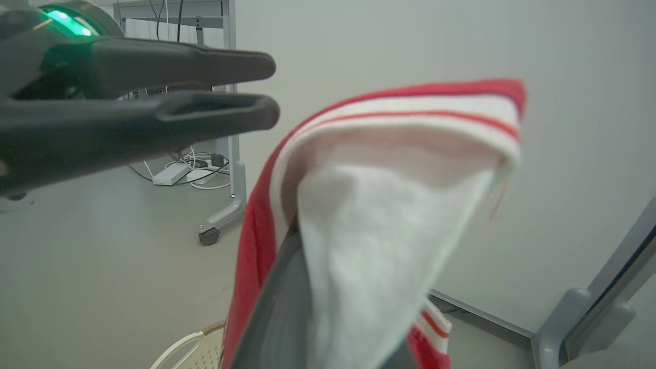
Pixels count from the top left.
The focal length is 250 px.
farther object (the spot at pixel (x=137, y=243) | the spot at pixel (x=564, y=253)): spot at pixel (x=137, y=243)
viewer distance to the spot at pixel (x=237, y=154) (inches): 34
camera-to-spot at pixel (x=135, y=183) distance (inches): 44
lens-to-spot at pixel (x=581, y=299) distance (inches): 19
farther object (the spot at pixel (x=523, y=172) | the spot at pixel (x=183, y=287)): spot at pixel (x=183, y=287)
